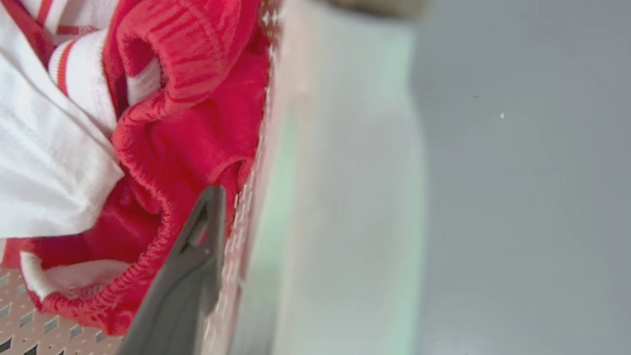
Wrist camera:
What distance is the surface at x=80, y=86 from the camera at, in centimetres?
Roughly 13.3 cm.
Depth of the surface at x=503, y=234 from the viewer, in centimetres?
Roughly 23.3 cm.
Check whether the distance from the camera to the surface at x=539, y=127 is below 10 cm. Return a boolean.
False
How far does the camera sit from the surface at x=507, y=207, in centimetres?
Roughly 23.3 cm.
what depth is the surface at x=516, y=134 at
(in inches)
Roughly 9.1 in.
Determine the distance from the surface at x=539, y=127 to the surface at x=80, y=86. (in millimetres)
Roughly 228 mm.
